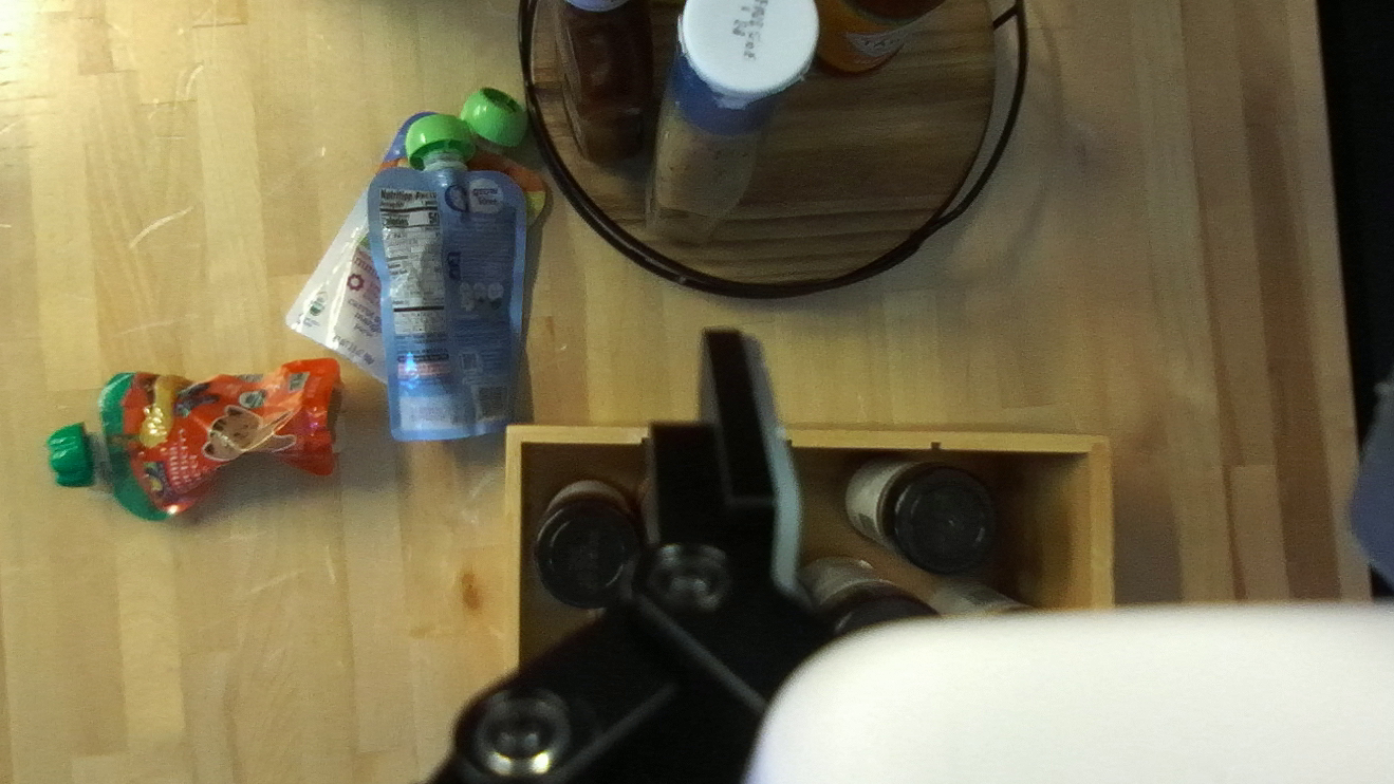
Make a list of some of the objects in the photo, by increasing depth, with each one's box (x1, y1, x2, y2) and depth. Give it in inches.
spice jar: [532, 479, 642, 610], 17.3 in
spice jar: [845, 456, 997, 575], 17.6 in
spice jar: [798, 557, 934, 636], 18.2 in
spice jar: [927, 577, 1029, 616], 19.2 in
wooden box: [504, 426, 1114, 655], 19.4 in
red food pouch: [47, 358, 340, 520], 20.5 in
blue food pouch: [367, 114, 527, 441], 20.8 in
white food pouch: [285, 191, 387, 381], 20.8 in

